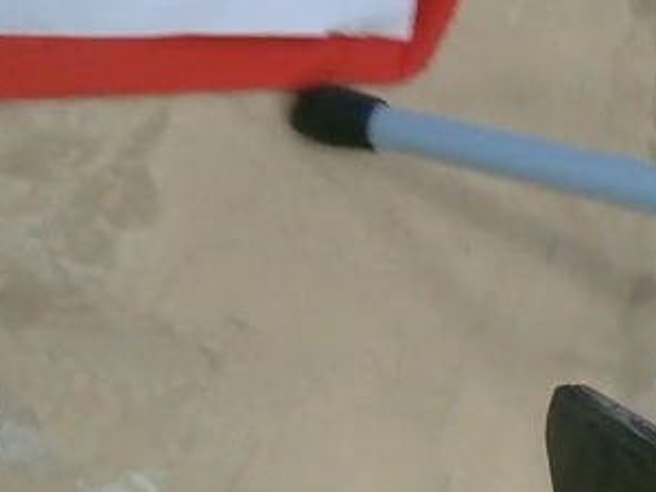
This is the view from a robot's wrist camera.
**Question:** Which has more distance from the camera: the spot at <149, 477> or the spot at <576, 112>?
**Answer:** The spot at <576, 112>.

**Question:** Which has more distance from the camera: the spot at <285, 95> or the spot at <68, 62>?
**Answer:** The spot at <285, 95>.

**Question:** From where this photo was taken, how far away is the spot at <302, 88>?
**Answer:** Around 30.0 cm.

